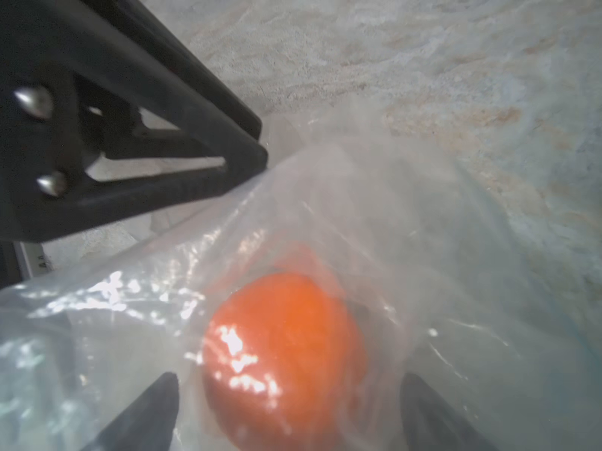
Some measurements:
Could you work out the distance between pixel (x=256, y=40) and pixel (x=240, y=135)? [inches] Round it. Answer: 11 inches or so.
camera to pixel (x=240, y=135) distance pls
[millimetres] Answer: Roughly 93 millimetres.
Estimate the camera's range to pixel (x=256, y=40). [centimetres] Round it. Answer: I'd say 31 centimetres.
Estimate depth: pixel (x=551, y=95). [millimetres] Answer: Roughly 182 millimetres.
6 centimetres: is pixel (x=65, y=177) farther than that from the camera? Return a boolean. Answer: true
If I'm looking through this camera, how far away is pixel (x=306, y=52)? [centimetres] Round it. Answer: It's roughly 27 centimetres from the lens.
